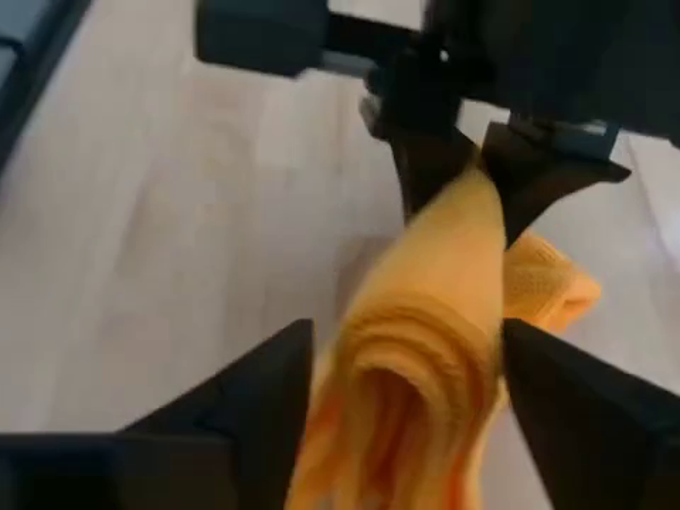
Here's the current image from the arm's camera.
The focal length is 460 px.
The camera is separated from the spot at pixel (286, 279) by 7.9 in.
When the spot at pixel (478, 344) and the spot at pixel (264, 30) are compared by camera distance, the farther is the spot at pixel (264, 30).
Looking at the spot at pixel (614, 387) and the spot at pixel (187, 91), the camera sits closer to the spot at pixel (614, 387).
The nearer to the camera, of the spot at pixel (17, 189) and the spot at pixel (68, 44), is the spot at pixel (17, 189).
